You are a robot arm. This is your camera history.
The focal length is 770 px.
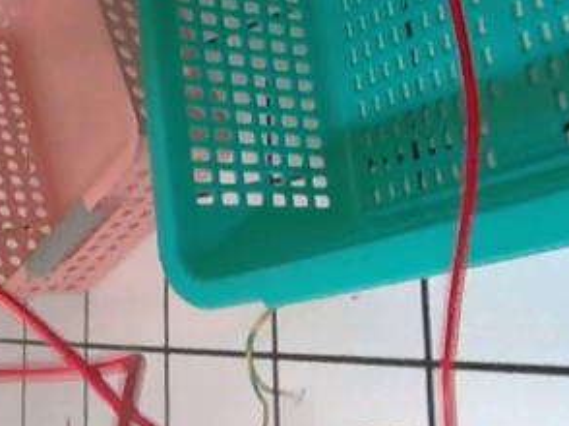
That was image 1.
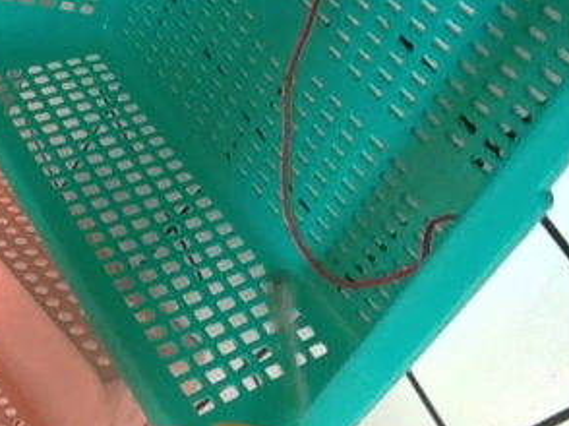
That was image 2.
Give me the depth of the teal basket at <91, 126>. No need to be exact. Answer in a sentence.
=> In camera coordinates, the teal basket at <91, 126> has a depth of 443 mm.
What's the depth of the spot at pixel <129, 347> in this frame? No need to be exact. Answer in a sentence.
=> Measured from the camera, the spot at pixel <129, 347> is 350 mm away.
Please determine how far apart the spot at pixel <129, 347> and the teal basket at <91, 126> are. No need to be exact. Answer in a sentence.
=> The real-world distance between the spot at pixel <129, 347> and the teal basket at <91, 126> is approximately 152 mm.
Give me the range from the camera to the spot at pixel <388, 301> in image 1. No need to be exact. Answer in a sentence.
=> Looking through the camera, the spot at pixel <388, 301> in image 1 is about 390 mm away.
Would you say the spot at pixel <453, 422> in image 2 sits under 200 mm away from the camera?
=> No
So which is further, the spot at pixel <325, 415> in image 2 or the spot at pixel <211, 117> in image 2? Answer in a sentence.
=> Comparing the spot at pixel <325, 415> in image 2 with the spot at pixel <211, 117> in image 2, the object at greater depth is the spot at pixel <211, 117> in image 2.
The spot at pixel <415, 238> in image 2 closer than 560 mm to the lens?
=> Yes
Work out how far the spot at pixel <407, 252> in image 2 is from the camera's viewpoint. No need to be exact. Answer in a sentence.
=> The camera sees the spot at pixel <407, 252> in image 2 at a depth of 360 mm.
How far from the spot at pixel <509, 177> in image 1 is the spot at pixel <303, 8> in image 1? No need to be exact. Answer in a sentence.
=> The straight-line distance between the spot at pixel <303, 8> in image 1 and the spot at pixel <509, 177> in image 1 is 151 mm.
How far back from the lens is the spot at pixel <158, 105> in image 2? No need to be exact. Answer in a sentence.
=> The spot at pixel <158, 105> in image 2 has a depth from the camera of 467 mm.
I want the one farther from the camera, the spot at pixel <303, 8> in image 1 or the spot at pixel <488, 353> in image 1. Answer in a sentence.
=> Between the spot at pixel <303, 8> in image 1 and the spot at pixel <488, 353> in image 1, the object deeper in the scene is the spot at pixel <303, 8> in image 1.
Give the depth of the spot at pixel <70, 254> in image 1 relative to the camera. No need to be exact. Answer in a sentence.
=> From where the picture was taken, the spot at pixel <70, 254> in image 1 is about 478 mm away.
